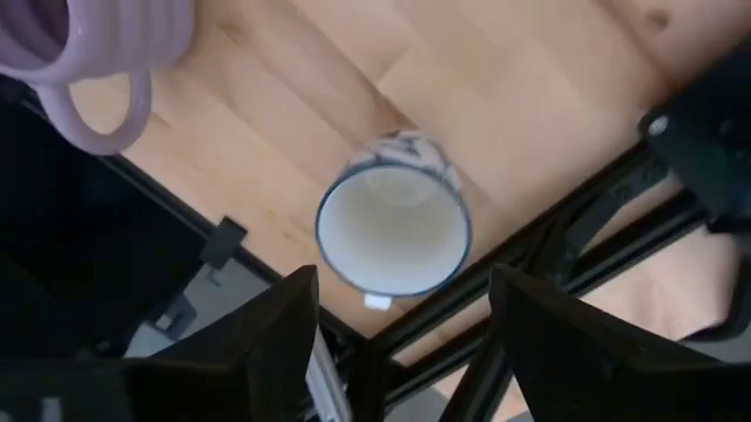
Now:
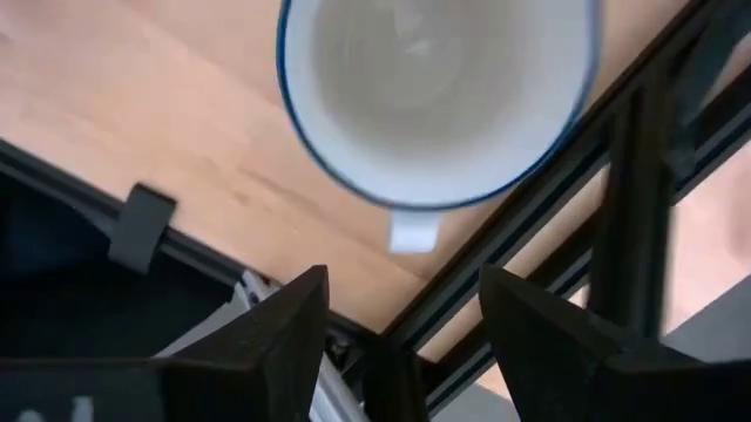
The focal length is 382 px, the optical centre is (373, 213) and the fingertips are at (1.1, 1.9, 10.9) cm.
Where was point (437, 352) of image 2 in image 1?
[408, 360]
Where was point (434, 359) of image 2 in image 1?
[405, 364]
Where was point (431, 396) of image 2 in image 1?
[396, 391]
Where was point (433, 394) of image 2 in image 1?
[398, 389]
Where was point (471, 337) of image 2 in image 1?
[434, 354]
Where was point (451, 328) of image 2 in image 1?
[418, 347]
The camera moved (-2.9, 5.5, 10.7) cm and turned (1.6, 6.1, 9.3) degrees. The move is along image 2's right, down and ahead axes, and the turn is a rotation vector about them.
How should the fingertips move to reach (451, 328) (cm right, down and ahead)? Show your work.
Match in image 1: (418, 347)
Lens distortion: small
Corrected for the turn = (418, 347) rotated by (-1.6, -6.1, -9.3) degrees = (399, 352)
Disparity in x = 399 - 451 = -52 px
Pixels from centre = 399 - 373 = 26 px
Depth = (focal length · move right - pixels from centre · move ahead) / disparity = (382 · (-2.9) - 26 · 10.7) / (-52) = (-1107.8 - 278.2) / (-52) = -1386 / (-52) = 26.7 cm
Right of the camera = (x - centre x) · depth / focal length = (451 - 373) · 26.7 / 382 = 5.5 cm
Down from the camera = (y - centre y) · depth / focal length = (328 - 213) · 26.7 / 382 = 8.0 cm
Offset = (right, down, depth) - fingertips = (5.5, 8.0, 26.7) - (1.1, 1.9, 10.9) = (4.4, 6.1, 15.8) cm
Between the fingers? no
